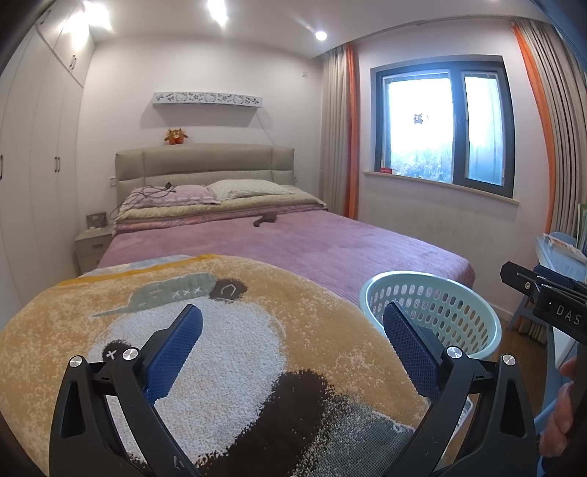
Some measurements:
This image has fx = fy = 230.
**Question:** depth from camera for point <408, 282>
[A] 0.84 meters
[B] 0.43 meters
**Answer:** B

**Question:** For point <390, 236> and point <364, 193>, which is farther from the camera?
[A] point <364, 193>
[B] point <390, 236>
**Answer:** A

**Question:** How far is point <155, 73> from me, looking through this camera?
[A] 0.92 meters
[B] 1.44 meters
[C] 0.58 meters
[D] 0.37 meters
**Answer:** B

**Question:** How far off is point <323, 165> from whoever took this picture?
[A] 2.70 meters
[B] 27.58 meters
[C] 12.71 meters
[D] 5.85 meters
**Answer:** A

**Question:** What is the depth value of point <408, 159>?
[A] 0.43 meters
[B] 0.21 meters
[C] 0.92 meters
[D] 1.94 meters
**Answer:** D

**Question:** How far from the camera would you say point <280, 53> is?
[A] 2.05 meters
[B] 1.09 meters
[C] 0.58 meters
[D] 3.85 meters
**Answer:** A

